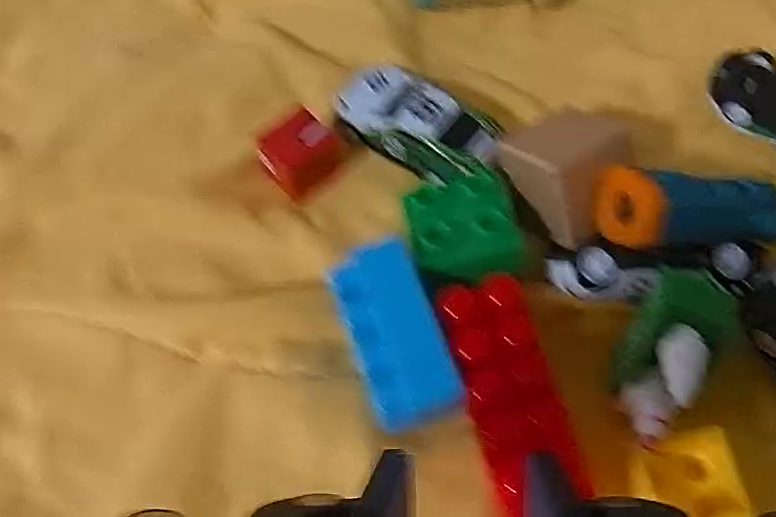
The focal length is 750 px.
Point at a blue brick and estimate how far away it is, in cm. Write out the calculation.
Position in the image: (391, 345)
Edges: (350, 350), (436, 319)
Apparent span = √((436 − 350)² + (350 − 319)²) = 91 px
True span ≈ 2.4 cm
Depth = focal length × true span ÷ apparent span = 750 × 2.4 ÷ 91 = 19.8 cm
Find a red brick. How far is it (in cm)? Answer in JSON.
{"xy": [516, 380], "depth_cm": 19.0}
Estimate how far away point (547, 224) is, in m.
0.222
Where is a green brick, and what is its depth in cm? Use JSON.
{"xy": [466, 219], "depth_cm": 21.1}
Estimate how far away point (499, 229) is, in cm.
20.8
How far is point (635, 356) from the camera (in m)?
0.191
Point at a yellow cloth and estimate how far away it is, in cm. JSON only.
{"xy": [65, 239], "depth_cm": 22.7}
